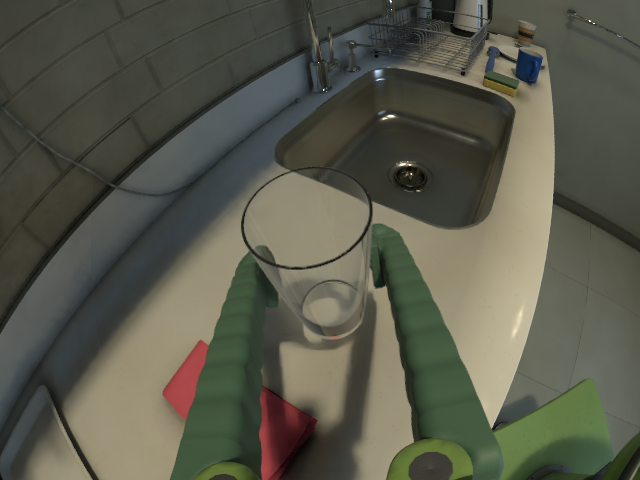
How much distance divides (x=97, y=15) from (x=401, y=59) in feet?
2.667

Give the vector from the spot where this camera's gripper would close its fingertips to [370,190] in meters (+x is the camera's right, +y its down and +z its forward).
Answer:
(0.117, -0.133, 0.436)

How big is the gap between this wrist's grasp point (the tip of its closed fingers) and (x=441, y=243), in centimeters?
21.1

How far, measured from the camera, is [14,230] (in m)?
0.265

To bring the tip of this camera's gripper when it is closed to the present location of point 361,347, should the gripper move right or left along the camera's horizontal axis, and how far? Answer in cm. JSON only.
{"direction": "right", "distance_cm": 4.5}

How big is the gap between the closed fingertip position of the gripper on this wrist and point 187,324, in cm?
23.2

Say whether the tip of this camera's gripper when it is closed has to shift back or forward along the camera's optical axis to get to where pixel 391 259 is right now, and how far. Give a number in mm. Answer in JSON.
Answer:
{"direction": "back", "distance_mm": 65}

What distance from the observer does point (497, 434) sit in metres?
0.481

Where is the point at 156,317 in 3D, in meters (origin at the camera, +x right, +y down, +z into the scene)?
(-0.233, 0.110, 0.361)

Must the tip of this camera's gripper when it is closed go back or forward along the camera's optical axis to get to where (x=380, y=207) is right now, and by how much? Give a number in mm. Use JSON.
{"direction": "forward", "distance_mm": 186}

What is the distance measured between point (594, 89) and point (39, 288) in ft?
6.633

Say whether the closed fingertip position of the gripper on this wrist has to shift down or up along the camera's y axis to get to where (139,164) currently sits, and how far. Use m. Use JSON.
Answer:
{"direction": "up", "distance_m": 0.144}

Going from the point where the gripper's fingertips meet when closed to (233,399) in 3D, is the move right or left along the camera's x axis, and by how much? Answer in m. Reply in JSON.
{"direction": "left", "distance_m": 0.029}

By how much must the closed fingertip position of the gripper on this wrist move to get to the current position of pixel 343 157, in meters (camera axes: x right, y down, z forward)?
(0.061, -0.234, 0.514)

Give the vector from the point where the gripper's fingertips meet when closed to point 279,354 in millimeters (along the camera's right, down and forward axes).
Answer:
(-47, 114, 80)

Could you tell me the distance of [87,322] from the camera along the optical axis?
0.368 metres

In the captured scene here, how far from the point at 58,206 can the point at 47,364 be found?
0.286m

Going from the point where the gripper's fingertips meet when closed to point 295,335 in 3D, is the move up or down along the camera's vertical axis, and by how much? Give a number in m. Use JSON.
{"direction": "down", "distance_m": 0.094}

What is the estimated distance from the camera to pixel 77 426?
0.262 m

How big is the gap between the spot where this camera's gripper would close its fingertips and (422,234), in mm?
205
